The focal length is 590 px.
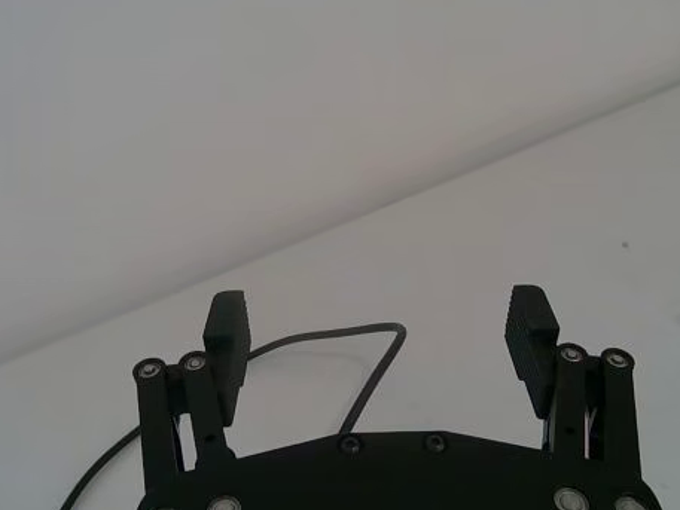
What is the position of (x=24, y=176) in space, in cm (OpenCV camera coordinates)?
(-22.4, -5.6, 42.3)

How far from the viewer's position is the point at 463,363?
426 mm

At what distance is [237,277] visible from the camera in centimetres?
54.7

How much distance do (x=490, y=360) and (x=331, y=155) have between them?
0.229 meters

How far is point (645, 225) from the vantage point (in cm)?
54.2

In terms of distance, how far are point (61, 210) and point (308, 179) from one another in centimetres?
20.1

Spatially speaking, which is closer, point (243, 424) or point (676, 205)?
point (243, 424)

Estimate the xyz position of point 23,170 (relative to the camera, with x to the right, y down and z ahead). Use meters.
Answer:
(-0.224, -0.060, 0.421)

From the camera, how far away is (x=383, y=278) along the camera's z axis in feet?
1.719

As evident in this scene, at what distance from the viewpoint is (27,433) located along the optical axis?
45.2 centimetres

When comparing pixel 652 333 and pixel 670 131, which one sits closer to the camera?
pixel 652 333

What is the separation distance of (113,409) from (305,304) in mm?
175

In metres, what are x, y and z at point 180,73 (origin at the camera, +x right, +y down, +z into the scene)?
(-0.120, -0.137, 0.448)

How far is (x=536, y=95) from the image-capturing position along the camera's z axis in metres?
0.612

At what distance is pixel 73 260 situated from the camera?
0.458 metres

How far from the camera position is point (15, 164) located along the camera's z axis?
1.372 feet

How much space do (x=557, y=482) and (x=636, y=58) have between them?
677mm

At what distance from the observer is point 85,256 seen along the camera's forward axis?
46.1 cm

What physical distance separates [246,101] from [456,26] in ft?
0.697

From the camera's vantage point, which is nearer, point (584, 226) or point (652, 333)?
point (652, 333)

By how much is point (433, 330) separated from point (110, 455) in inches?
10.00
